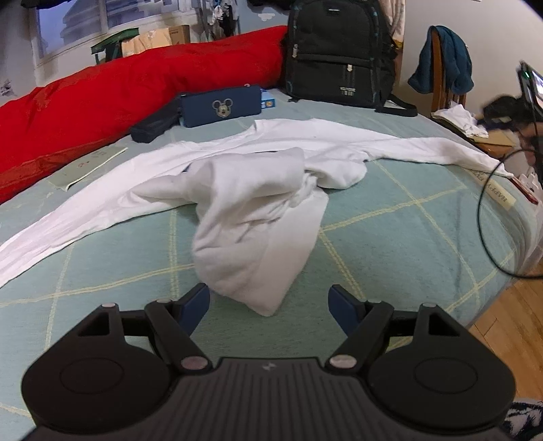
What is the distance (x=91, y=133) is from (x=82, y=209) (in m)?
0.335

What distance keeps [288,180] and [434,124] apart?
0.650 meters

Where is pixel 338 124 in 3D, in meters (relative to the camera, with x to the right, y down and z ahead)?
(0.131, -0.201, 0.443)

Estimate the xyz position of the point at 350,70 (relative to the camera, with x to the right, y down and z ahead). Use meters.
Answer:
(0.232, -0.453, 0.593)

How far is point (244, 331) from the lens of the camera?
0.193 meters

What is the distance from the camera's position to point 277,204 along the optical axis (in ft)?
0.832

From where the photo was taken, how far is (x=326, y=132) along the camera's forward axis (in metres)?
0.421

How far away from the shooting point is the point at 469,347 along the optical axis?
52mm

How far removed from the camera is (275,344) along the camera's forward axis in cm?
18.5

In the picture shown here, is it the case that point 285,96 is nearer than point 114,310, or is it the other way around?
point 114,310

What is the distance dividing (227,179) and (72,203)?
33.0 cm

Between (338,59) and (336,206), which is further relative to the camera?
(338,59)

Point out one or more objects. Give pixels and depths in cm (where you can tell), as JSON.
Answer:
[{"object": "black backpack", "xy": [340, 54], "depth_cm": 57.6}, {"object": "white long-sleeved shirt", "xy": [257, 190], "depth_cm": 19.5}, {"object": "black cable", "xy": [479, 223]}, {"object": "chair", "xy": [437, 73], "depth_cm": 87.1}, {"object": "pale green bed", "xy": [390, 244], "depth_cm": 25.5}, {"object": "red quilt", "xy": [119, 98], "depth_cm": 54.5}]

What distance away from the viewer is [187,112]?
53.3 cm

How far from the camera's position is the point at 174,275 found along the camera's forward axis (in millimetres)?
234

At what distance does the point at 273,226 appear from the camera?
0.834 ft

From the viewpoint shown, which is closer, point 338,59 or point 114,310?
point 114,310

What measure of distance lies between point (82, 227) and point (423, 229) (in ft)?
1.485
